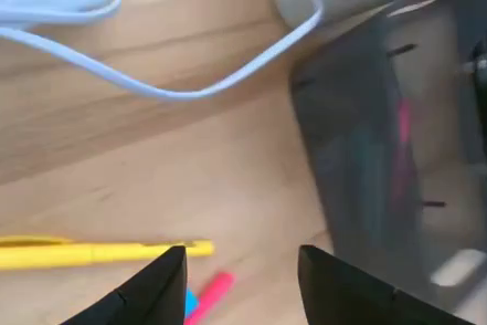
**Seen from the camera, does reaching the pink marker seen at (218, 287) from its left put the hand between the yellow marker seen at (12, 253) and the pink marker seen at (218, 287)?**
yes

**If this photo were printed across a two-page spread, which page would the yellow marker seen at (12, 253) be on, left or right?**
left

